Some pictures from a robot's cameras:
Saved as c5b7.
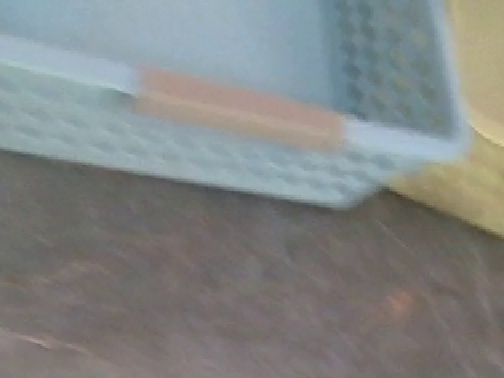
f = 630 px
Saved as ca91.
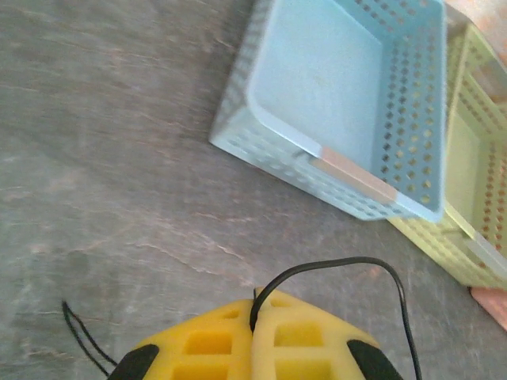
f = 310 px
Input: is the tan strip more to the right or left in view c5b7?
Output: Left.
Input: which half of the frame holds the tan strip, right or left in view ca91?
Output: Right.
